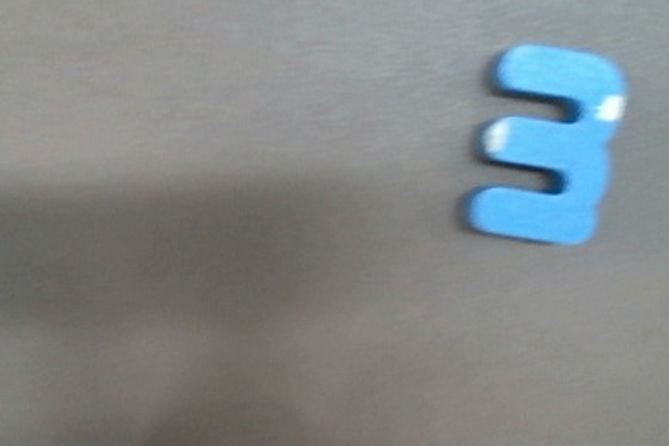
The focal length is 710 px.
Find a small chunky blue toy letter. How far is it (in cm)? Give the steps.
Pixel: (576, 79)
Edge pixels: (483, 131), (608, 157)
Size in the image = √((608 - 483)² + (157 - 131)²) = 128 px
True size ≈ 2.5 cm
Depth = focal length · true size / size in the image = 710 · 2.5 / 128 = 13.9 cm
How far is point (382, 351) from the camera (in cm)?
15.1
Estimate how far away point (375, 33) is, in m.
0.139
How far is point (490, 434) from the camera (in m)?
0.154
